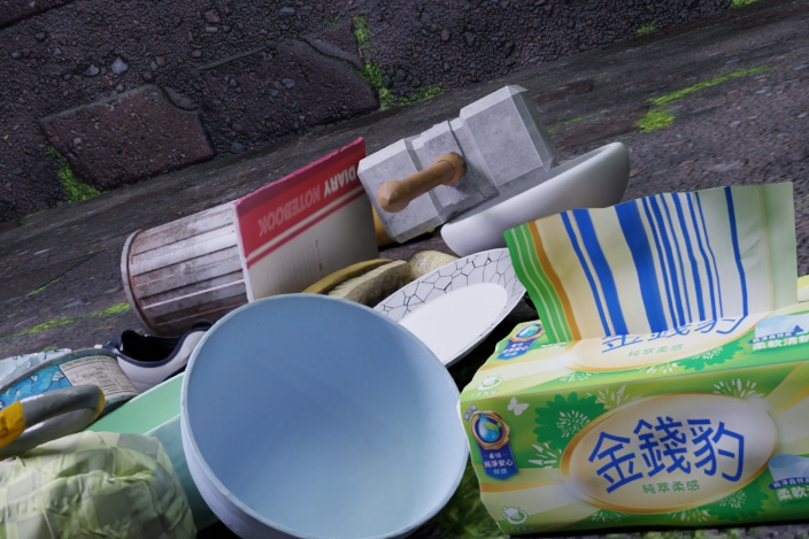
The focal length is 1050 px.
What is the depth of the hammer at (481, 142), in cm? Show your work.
Edge pixels: (371, 203), (539, 117)
Actual size parallel to the image plane ≈ 15.3 cm
Size in pixels = √((539 − 371)² + (203 − 117)²) = 189 px
Depth = focal length × actual size / size in pixels = 1050 × 15.3 / 189 = 85.0 cm
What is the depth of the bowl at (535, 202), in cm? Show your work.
Edge pixels: (443, 241), (630, 163)
Actual size parallel to the image plane ≈ 17.8 cm
Size in pixels = √((630 − 443)² + (241 − 163)²) = 203 px
Depth = focal length × actual size / size in pixels = 1050 × 17.8 / 203 = 92.1 cm
